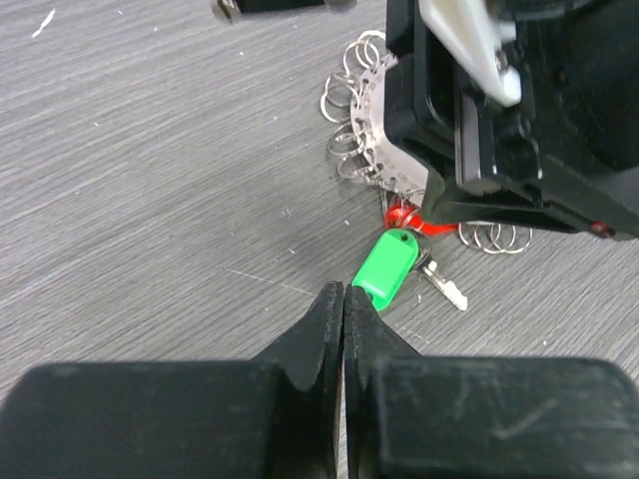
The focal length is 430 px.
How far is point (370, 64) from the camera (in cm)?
28.6
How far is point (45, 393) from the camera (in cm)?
3.2
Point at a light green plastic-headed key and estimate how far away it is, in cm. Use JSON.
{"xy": [385, 268], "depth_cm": 21.9}
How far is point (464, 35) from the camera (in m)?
0.096
